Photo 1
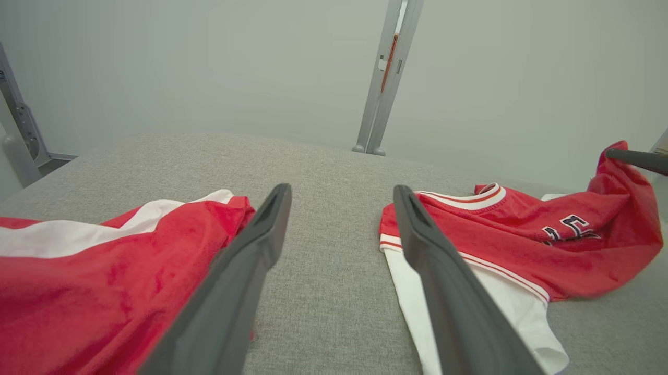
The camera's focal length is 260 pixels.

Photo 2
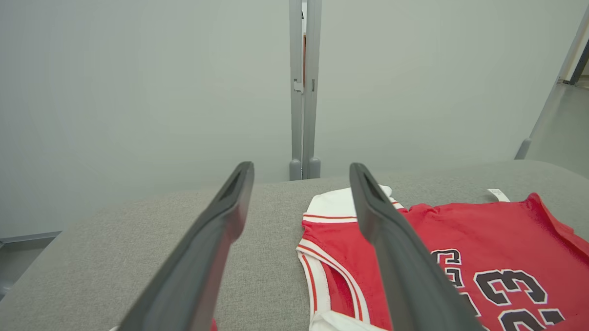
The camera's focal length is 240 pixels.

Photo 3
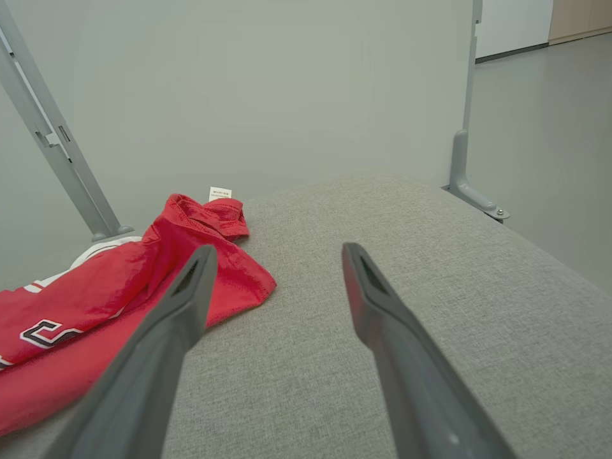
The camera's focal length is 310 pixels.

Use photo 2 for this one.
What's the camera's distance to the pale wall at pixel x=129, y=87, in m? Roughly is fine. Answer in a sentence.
I'd say 0.60 meters.
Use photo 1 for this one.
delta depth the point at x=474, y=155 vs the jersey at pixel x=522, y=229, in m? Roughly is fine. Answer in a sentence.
It's 0.55 meters farther away.
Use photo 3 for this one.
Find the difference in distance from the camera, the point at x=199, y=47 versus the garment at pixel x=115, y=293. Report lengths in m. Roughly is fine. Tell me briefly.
Roughly 0.37 meters.
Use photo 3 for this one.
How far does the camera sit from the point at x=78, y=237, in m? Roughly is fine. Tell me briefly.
0.74 meters or so.
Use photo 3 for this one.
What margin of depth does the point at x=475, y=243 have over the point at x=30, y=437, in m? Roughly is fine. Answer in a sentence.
My estimate is 0.13 meters.
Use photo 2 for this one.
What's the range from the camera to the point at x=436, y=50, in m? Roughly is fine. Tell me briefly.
Estimated at 0.70 meters.
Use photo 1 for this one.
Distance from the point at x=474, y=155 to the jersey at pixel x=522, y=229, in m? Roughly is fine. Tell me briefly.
~0.62 meters
